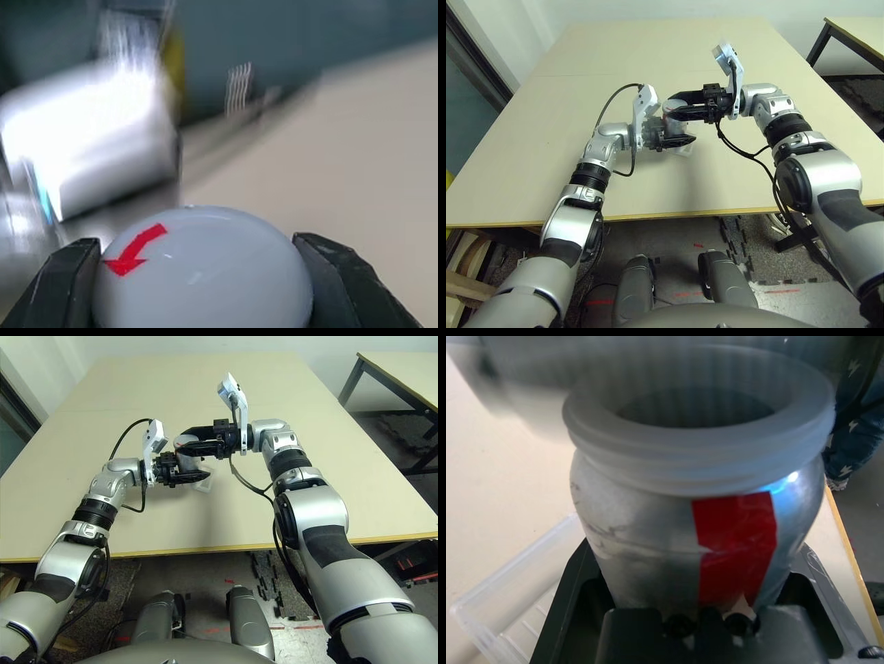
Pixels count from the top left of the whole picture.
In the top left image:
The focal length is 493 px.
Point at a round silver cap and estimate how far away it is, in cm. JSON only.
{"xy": [202, 279], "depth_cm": 10.7}
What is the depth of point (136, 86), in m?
0.141
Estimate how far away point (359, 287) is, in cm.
9.6
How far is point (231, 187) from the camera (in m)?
0.519
